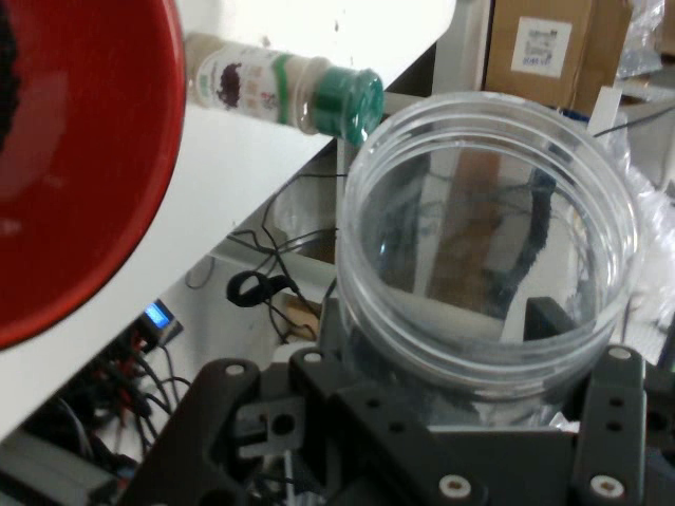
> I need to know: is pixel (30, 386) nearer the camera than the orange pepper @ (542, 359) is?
Not in view
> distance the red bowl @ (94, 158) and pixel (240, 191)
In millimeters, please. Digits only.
173
